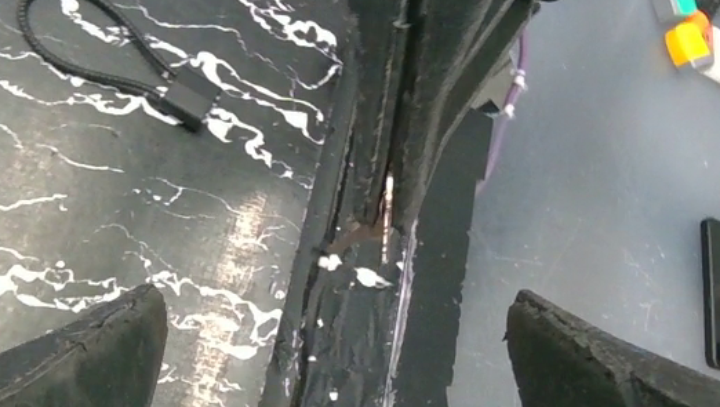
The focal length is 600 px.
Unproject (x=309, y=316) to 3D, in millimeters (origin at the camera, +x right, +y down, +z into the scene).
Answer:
(-36, 81, 424)

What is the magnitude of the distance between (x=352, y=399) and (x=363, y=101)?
32.2 centimetres

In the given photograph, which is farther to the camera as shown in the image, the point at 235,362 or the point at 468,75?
the point at 235,362

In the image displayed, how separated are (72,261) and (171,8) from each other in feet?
0.647

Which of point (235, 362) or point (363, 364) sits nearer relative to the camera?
point (235, 362)

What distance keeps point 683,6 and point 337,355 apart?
0.594 metres

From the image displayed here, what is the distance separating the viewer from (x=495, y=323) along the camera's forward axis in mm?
492

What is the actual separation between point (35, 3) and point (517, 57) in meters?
0.417

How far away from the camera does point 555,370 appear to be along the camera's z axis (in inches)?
4.51

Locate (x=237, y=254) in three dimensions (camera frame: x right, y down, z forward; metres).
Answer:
(-0.085, 0.036, 0.410)

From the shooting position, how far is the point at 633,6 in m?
0.700

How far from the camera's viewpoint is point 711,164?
69.2cm

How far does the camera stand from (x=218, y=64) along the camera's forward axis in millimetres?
442

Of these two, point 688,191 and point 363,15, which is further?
point 688,191

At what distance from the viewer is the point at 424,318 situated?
0.462 meters

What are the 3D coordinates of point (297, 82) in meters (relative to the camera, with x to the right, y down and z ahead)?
(-0.049, -0.094, 0.469)

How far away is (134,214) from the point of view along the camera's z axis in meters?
0.385

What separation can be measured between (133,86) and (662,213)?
53.0 cm

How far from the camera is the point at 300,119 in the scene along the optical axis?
1.512 ft

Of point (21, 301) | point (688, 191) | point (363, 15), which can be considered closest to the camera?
point (363, 15)

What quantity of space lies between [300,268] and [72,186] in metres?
0.160

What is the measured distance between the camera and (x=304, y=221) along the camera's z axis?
1.441 feet

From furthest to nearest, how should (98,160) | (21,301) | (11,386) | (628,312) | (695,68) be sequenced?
1. (695,68)
2. (628,312)
3. (98,160)
4. (21,301)
5. (11,386)
